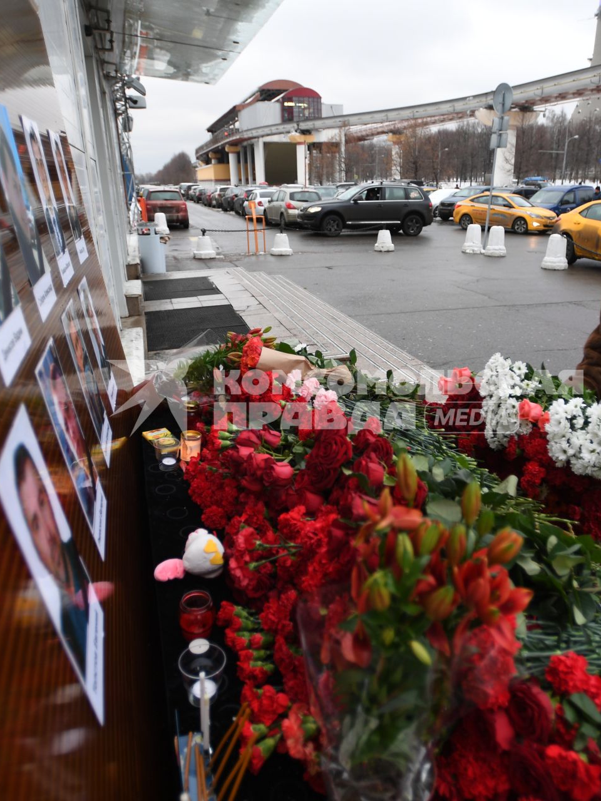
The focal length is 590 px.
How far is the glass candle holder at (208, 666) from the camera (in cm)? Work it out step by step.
Opposite edges: (197, 638), (197, 705)
True size ≈ 15.6 cm
Size in pixels = 705 − 638 = 67 px
Depth = focal length × true size / size in pixels = 590 × 15.6 / 67 = 137.4 cm
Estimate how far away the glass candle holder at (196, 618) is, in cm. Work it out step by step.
Opposite edges: (196, 590), (196, 638)
True size ≈ 12.2 cm
Size in pixels = 638 − 590 = 48 px
Depth = focal length × true size / size in pixels = 590 × 12.2 / 48 = 150.0 cm
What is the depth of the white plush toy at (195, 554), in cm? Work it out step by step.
Opposite edges: (155, 567), (223, 567)
True size ≈ 19.3 cm
Size in pixels = 223 − 155 = 68 px
Depth = focal length × true size / size in pixels = 590 × 19.3 / 68 = 167.5 cm
